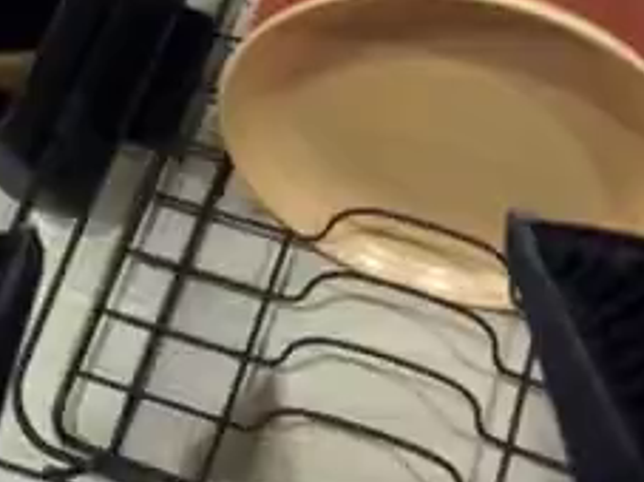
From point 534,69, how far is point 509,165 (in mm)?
51

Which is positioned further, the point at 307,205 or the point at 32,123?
the point at 307,205

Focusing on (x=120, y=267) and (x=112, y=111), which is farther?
(x=120, y=267)

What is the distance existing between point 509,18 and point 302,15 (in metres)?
0.066

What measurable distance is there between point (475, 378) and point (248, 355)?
95mm

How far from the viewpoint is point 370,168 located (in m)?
0.412

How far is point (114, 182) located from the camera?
0.463 m

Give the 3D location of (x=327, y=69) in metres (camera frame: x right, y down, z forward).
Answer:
(0.002, -0.063, 0.376)

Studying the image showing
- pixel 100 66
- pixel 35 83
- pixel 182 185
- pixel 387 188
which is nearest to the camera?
pixel 35 83

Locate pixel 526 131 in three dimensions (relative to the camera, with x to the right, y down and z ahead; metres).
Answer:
(0.072, -0.039, 0.372)

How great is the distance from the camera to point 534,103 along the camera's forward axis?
1.179ft

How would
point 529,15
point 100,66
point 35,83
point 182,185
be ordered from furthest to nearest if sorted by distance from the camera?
1. point 182,185
2. point 100,66
3. point 35,83
4. point 529,15

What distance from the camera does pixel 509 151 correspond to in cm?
38.2

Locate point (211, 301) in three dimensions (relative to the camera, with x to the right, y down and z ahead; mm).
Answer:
(-48, 26, 449)

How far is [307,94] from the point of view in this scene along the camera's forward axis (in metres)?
0.389

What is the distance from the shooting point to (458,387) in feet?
1.397

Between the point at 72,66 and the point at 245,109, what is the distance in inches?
2.60

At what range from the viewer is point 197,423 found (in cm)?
43.4

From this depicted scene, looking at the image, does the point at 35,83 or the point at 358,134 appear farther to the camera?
the point at 358,134

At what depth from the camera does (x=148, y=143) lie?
1.415 feet

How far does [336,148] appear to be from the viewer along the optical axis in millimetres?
408

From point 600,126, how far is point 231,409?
0.616ft

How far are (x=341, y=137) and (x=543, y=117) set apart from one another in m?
0.079
